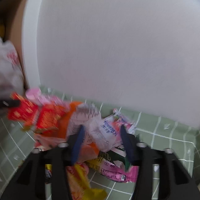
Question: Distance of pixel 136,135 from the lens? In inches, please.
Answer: around 7.1in

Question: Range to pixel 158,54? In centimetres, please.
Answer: around 13.2cm

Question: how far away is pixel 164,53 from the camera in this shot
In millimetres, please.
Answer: around 126mm

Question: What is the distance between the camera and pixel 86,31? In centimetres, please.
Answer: around 16.4cm

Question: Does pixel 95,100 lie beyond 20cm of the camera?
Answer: yes

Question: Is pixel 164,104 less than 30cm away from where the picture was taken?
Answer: yes

